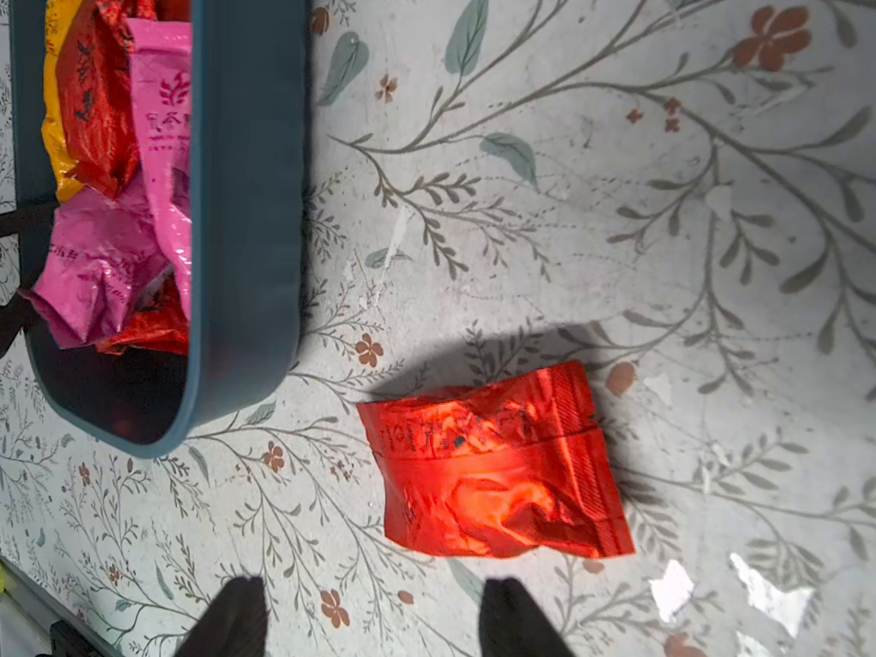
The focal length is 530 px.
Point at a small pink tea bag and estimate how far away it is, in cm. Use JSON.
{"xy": [105, 272], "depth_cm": 23.6}
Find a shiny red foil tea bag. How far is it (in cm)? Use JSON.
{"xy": [491, 459], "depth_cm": 16.7}
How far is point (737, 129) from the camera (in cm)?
14.5
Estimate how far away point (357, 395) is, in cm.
23.9
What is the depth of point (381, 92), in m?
0.22
